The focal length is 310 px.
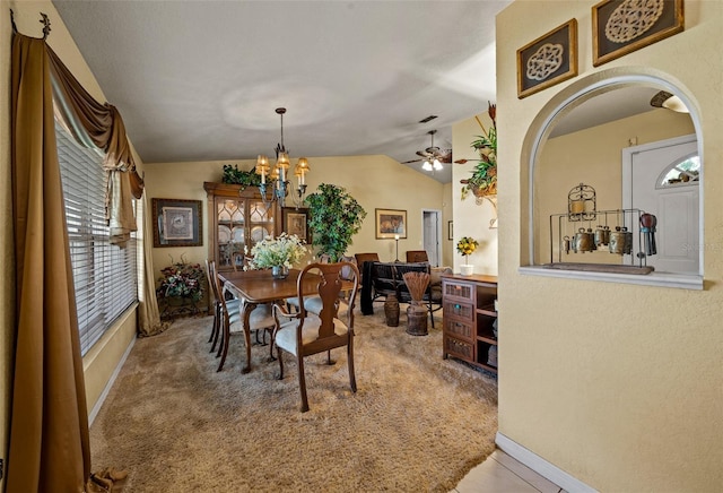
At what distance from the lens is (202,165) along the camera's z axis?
4.95 metres

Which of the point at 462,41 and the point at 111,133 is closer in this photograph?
the point at 111,133

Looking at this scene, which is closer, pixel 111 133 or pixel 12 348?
pixel 12 348

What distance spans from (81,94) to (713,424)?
305 cm

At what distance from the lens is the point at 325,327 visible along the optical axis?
7.57 ft

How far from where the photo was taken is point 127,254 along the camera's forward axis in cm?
354

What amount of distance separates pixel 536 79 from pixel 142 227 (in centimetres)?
434

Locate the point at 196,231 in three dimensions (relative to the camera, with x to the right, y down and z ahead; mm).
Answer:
(-2606, -240, 4871)

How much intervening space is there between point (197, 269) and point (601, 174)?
5387mm

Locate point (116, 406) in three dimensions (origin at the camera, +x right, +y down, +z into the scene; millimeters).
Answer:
(-1737, 1135, 2197)

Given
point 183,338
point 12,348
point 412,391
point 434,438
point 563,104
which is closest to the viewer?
point 12,348

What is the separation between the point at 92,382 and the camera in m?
2.07

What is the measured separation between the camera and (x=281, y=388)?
8.07 feet

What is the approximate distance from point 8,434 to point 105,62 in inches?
85.6

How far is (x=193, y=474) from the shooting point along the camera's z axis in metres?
1.57

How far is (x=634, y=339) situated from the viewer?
4.15 feet

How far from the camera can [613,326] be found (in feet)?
4.34

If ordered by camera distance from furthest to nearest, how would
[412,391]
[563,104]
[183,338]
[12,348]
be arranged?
[183,338] → [412,391] → [563,104] → [12,348]

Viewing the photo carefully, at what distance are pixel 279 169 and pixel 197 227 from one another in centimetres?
245

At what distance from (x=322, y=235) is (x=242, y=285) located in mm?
2930

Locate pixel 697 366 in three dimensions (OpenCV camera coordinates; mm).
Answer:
(1208, 433, 1112)

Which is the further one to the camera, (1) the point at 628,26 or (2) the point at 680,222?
(2) the point at 680,222

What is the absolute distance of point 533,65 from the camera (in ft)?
5.12
